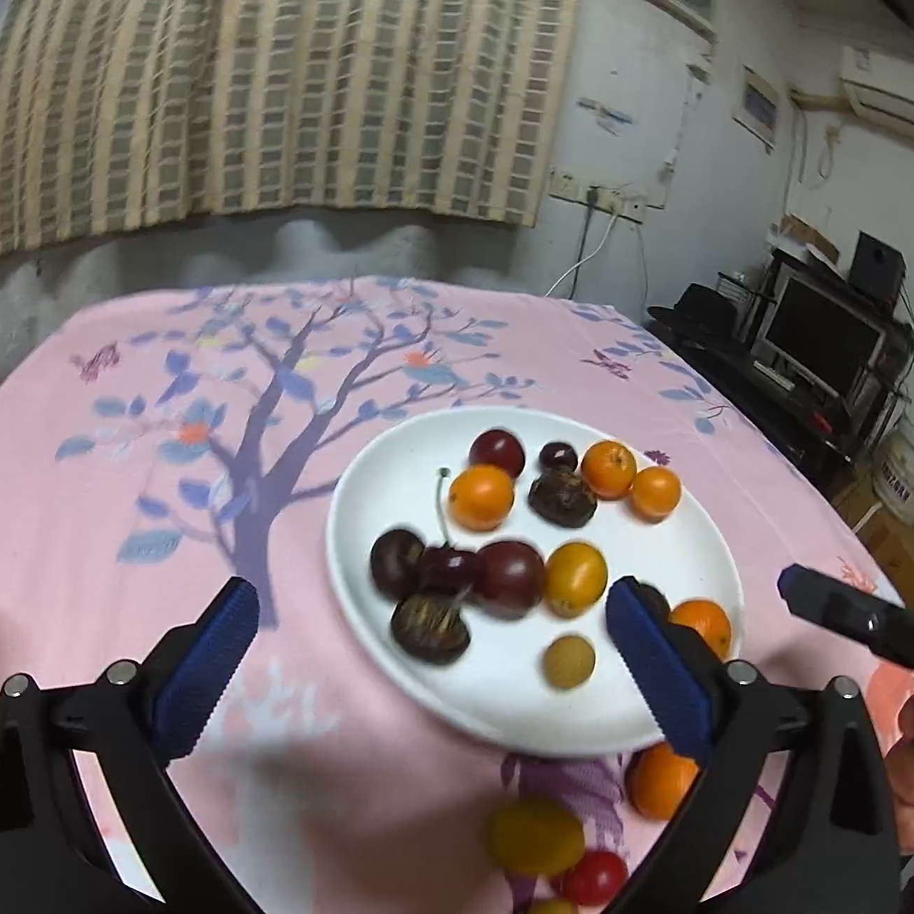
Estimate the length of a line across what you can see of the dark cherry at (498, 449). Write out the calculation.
Actual size ≈ 3.7 cm
Opposite edges: (474, 441), (525, 459)
Apparent size = √((525 − 474)² + (459 − 441)²) = 54 px
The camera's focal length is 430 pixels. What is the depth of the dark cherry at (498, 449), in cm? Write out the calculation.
Depth = focal length × actual size ÷ apparent size = 430 × 3.7 ÷ 54 = 29.5 cm
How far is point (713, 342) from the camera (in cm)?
100.4
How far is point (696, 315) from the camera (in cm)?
105.0
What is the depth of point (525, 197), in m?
0.848
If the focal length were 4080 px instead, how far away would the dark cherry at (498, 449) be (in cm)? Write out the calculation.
Depth = focal length × actual size ÷ apparent size = 4080 × 3.7 ÷ 54 = 279.6 cm
